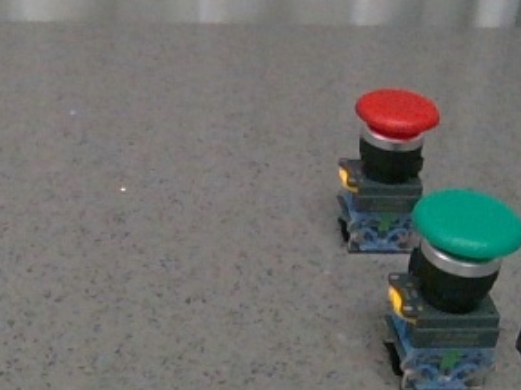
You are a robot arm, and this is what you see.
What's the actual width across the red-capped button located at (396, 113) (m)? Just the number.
0.037
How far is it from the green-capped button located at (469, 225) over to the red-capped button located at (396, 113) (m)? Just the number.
0.090
